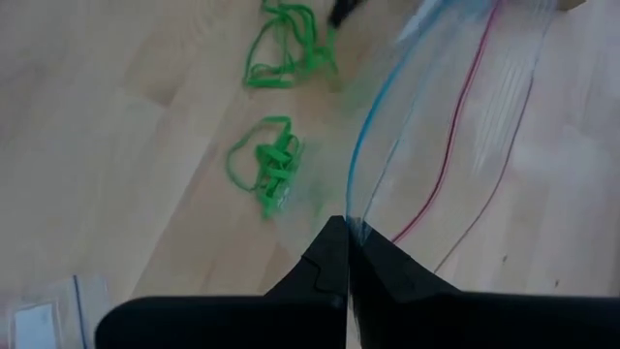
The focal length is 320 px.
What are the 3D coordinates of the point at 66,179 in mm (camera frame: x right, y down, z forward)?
(-184, 3, 232)

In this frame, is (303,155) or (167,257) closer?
(167,257)

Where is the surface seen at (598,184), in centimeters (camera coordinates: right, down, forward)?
(33.7, 1.0, 36.8)

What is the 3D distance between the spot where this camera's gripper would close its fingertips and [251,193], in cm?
16.8

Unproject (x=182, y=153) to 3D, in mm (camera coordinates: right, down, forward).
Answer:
(-106, -18, 256)

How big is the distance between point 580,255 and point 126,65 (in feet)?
1.619

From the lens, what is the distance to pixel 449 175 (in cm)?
31.8

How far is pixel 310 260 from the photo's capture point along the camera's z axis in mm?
72

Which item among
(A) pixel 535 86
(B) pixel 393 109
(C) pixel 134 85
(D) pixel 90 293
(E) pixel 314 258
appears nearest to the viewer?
(E) pixel 314 258

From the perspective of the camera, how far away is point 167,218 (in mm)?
246

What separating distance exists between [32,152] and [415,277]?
11.17 inches

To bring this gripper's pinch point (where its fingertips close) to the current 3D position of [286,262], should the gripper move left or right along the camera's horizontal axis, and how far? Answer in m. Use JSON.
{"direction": "left", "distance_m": 0.033}

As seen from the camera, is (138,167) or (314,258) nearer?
(314,258)

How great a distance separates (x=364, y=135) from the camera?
30.0 centimetres

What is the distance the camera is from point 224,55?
0.906 ft

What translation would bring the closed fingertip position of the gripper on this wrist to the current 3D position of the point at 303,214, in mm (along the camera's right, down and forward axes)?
(-19, 15, 165)

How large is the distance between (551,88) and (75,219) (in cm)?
49.9

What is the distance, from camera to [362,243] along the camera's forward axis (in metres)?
0.081

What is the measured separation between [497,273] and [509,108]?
7.14 inches

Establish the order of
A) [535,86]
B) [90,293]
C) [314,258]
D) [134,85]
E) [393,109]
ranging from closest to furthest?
[314,258], [90,293], [134,85], [393,109], [535,86]

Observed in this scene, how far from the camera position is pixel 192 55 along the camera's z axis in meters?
0.269

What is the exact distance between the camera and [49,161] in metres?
0.231

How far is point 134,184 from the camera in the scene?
0.799 ft

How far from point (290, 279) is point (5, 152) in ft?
0.896

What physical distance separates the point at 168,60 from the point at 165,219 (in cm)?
13.2

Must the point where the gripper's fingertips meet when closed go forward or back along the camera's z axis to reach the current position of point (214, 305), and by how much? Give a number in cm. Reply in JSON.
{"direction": "back", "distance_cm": 7.4}
